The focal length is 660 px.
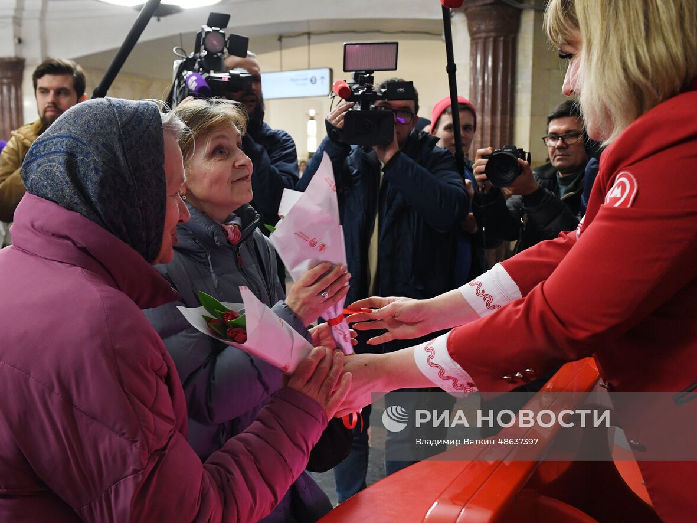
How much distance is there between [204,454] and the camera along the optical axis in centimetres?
147

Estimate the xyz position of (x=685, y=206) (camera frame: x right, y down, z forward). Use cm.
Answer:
(50, -8, 96)

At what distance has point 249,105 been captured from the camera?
2.85 metres

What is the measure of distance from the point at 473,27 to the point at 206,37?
409 cm

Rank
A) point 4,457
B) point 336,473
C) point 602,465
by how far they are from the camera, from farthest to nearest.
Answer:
1. point 336,473
2. point 602,465
3. point 4,457

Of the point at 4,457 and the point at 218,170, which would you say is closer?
the point at 4,457

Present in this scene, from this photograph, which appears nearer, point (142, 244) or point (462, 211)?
point (142, 244)

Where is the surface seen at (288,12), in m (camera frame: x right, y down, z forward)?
(-0.80, -3.35, 8.86)

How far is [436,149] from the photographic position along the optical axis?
9.83 ft

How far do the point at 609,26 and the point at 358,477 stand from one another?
2.12 m

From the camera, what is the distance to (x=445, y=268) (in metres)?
2.89

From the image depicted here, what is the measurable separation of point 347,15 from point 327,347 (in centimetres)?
775

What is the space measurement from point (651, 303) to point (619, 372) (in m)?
0.18

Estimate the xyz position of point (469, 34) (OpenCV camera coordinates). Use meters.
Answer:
(1.16, -2.17, 6.25)

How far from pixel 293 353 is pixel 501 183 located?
5.57 feet

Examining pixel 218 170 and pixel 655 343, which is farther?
pixel 218 170

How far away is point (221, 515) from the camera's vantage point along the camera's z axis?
103 cm

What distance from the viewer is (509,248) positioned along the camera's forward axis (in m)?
4.71

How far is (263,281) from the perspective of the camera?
1.74 m

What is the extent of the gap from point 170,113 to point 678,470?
3.58 ft

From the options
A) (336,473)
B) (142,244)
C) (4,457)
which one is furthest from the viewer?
(336,473)

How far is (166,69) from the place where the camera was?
40.9 feet

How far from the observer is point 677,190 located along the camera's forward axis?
0.97 meters
